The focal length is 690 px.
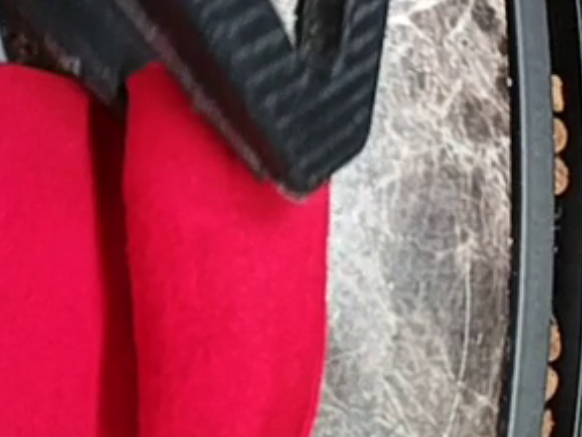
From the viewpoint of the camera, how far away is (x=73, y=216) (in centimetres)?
10.0

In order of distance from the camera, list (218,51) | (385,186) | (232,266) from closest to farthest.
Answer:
1. (218,51)
2. (232,266)
3. (385,186)

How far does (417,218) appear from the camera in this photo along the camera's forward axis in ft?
0.403

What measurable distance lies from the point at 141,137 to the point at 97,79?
1.1 cm

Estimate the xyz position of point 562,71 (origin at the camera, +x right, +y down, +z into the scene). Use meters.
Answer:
(0.059, -0.031, 0.140)

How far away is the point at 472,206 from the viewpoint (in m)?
0.126

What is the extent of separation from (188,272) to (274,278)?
0.036 feet

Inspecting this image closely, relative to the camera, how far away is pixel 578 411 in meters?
0.132

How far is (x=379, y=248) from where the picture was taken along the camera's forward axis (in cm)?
12.0

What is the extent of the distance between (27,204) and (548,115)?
99 millimetres

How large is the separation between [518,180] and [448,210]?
0.017m

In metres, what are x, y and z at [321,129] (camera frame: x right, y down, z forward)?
(0.004, -0.011, 0.084)

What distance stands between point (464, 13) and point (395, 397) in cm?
7.3

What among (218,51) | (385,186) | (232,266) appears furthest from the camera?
(385,186)

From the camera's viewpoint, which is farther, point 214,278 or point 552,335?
point 552,335

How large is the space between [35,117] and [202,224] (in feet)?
0.110

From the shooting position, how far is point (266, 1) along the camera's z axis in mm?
68

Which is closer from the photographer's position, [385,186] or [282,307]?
[282,307]

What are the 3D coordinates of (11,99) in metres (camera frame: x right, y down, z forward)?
(-0.042, -0.018, 0.098)

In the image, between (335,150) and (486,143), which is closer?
(335,150)

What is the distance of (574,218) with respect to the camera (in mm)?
136

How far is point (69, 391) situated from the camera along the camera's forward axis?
9.9cm

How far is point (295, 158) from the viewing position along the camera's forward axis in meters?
0.083
